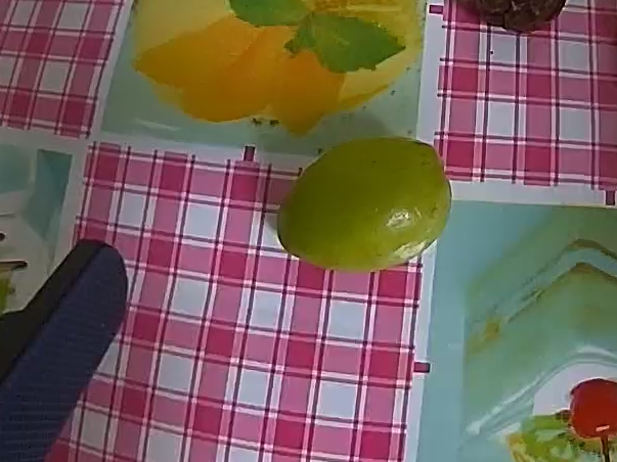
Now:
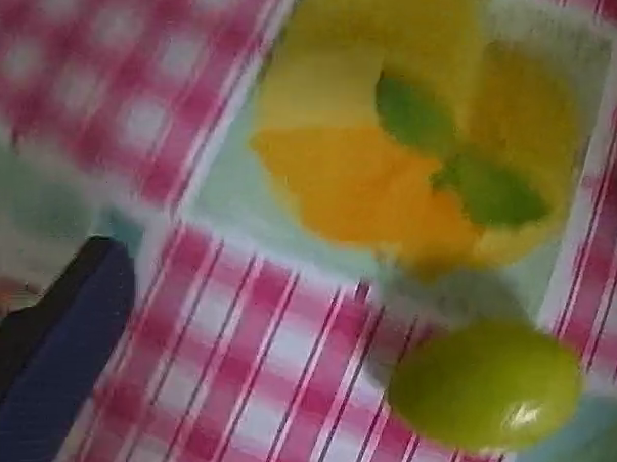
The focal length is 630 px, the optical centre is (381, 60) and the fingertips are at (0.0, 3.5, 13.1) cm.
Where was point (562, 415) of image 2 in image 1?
[440, 213]
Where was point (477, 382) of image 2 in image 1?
[344, 199]
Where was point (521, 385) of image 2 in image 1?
[387, 192]
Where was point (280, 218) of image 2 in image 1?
[170, 115]
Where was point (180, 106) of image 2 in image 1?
[78, 56]
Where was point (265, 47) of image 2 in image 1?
out of view
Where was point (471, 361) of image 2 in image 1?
[334, 181]
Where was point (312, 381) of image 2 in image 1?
[224, 248]
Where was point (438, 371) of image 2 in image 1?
[299, 193]
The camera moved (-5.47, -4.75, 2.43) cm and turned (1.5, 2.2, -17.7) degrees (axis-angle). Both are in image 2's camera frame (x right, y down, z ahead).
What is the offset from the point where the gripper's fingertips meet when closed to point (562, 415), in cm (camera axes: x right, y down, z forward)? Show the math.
Match in image 1: (440, 213)
Lens distortion: too large to triangulate
Depth by eye ≈ 14.2 cm
Right of the camera ≈ 4.8 cm
Down from the camera ≈ 9.4 cm
Offset = (right, down, depth) − fingertips = (4.8, 9.4, 14.2) − (0.0, 3.5, 13.1) = (4.8, 5.9, 1.1) cm
Would the fingertips close on that exact spot? no
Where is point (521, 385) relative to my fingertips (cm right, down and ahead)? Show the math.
Match in image 1: (387, 192)
Lens distortion: too large to triangulate
Depth by eye ≈ 14.1 cm
Right of the camera ≈ 3.5 cm
Down from the camera ≈ 8.2 cm
Offset = (right, down, depth) − fingertips = (3.5, 8.2, 14.1) − (0.0, 3.5, 13.1) = (3.5, 4.7, 1.0) cm
Would the fingertips close on that exact spot? no
